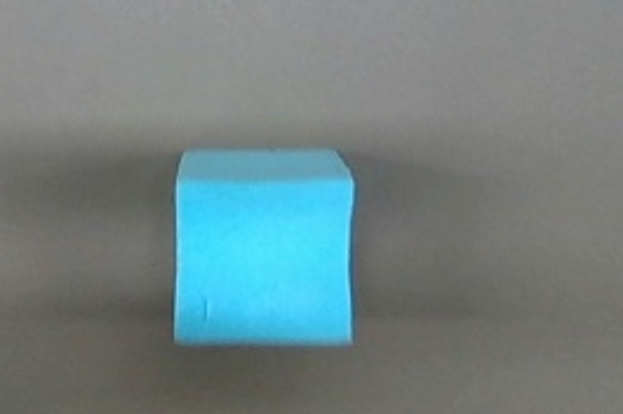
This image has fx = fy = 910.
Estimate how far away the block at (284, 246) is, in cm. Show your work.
Actual size ≈ 6.0 cm
Endpoints: (175, 246), (351, 246)
Size in pixels = 351 − 175 = 176 px
Depth = focal length × actual size ÷ size in pixels = 910 × 6.0 ÷ 176 = 31.0 cm
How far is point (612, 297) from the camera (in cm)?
37.2
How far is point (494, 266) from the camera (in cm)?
37.1
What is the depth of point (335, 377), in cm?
37.9
